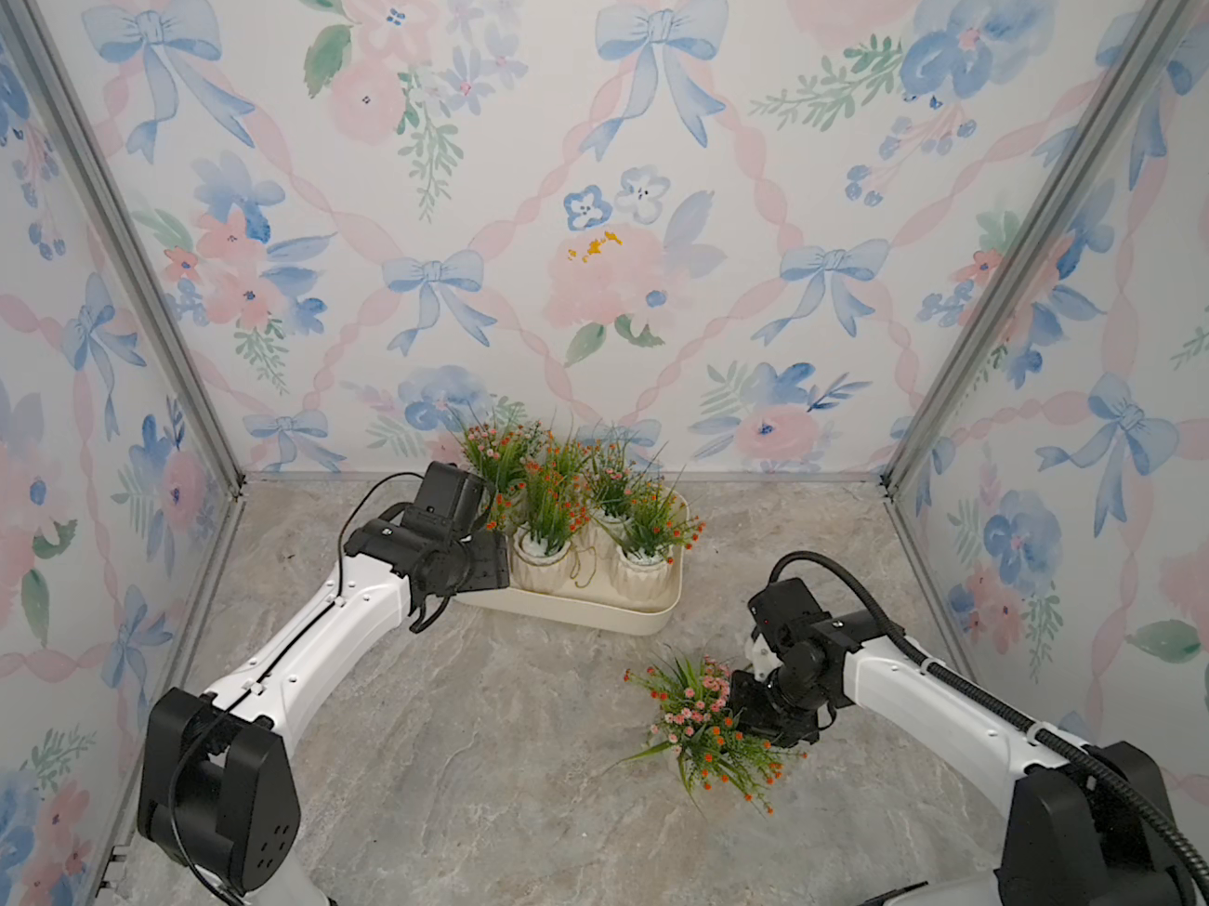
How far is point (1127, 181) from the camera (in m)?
0.799
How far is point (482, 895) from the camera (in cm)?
81.1
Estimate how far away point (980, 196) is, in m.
0.891
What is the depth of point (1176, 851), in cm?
40.0
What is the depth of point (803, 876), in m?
0.824
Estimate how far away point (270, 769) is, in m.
0.440
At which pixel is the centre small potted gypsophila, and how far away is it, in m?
(610, 478), 1.039 m
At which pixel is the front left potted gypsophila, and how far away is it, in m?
(655, 518), 0.983 m
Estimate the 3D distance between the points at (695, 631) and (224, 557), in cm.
76.2
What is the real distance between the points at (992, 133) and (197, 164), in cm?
97.0
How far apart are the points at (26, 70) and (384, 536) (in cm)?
66.6
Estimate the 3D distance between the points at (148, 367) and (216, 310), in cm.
13.1
